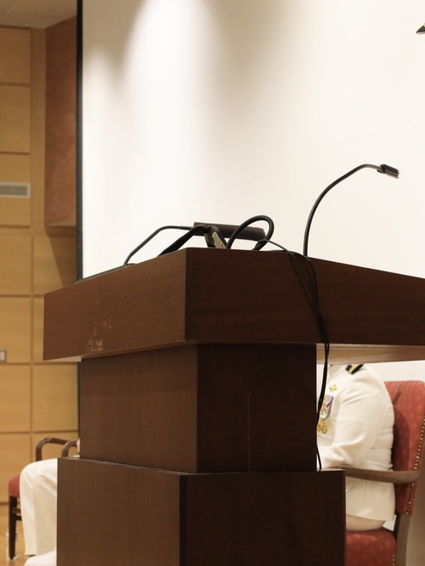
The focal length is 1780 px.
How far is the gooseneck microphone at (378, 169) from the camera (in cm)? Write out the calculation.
Opposite edges: (301, 252), (397, 168)
Actual span across the line of sight ≈ 32.6 cm
Apparent span = sqrt((397 - 301)^2 + (252 - 168)^2) = 128 px
Depth = focal length * actual span / apparent span = 1780 * 32.6 / 128 = 453.3 cm
